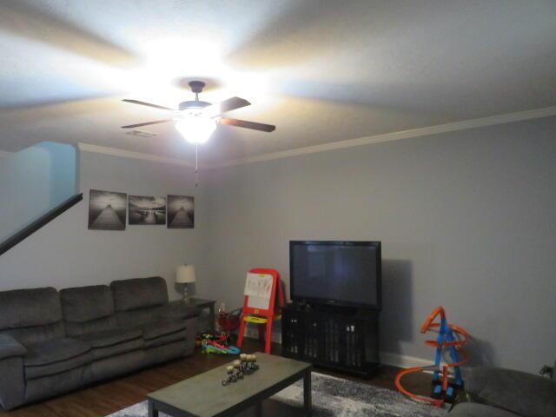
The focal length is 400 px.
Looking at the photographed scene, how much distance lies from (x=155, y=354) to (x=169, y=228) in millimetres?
1858

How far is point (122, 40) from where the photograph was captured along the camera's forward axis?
2.17m

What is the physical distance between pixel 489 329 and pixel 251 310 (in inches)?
106

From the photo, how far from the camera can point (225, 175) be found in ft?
19.7

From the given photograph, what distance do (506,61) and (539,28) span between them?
41 cm

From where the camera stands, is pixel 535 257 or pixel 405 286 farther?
pixel 405 286

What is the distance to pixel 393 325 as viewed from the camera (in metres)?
4.35

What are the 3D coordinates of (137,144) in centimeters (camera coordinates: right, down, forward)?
(-166, -76, 474)

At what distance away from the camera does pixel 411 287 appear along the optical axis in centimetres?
423

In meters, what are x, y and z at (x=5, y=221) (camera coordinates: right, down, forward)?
(-3.55, 0.18, 5.21)

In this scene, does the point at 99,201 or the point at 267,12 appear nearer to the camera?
the point at 267,12

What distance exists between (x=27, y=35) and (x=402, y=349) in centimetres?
420

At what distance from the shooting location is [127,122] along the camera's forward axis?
3779 millimetres

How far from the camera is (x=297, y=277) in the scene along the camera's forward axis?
4.62 metres

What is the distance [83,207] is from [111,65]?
2.65 meters

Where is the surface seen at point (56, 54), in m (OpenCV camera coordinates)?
(-1.28, -0.89, 2.31)

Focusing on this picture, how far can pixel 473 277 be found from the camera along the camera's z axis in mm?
3867

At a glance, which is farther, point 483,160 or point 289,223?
point 289,223

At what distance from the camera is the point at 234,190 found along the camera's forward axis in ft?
19.3

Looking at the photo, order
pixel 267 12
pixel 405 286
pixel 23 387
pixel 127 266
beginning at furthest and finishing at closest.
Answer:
pixel 127 266
pixel 405 286
pixel 23 387
pixel 267 12

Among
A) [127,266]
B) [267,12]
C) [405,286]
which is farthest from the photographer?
[127,266]

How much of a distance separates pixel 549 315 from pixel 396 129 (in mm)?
2196

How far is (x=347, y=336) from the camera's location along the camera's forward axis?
4.10 m
